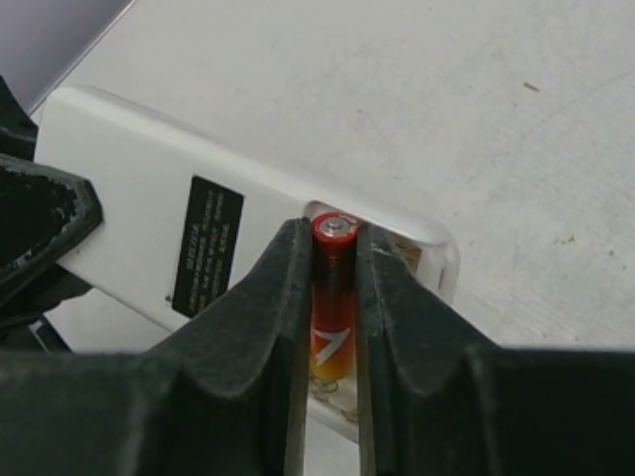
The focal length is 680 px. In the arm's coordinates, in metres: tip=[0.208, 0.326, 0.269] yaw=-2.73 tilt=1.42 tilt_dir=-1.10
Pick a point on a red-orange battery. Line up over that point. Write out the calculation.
Red-orange battery: at (333, 228)
Going straight down, the gripper lands at: (333, 241)
Error right in the picture ≈ 0.004 m
Error up in the picture ≈ -0.001 m
Picture right, in the arm's axes = (cos(yaw), sin(yaw)) = (cos(-2.73), sin(-2.73)) = (-0.916, -0.400)
Picture up, in the arm's axes = (-sin(yaw), cos(yaw)) = (0.400, -0.916)
Move = error right × picture right + error up × picture up = 0.004 × (-0.916, -0.400) + (-0.001) × (0.400, -0.916) = (-0.004, -0.001) m
Goal = tip + move = (0.208, 0.326) + (-0.004, -0.001) = (0.204, 0.325) m
Length of the move = √((-0.004)² + (-0.001)²) = 0.004 m
Lined up before moving (within 0.02 m)? 0.004 < 0.02, so yes
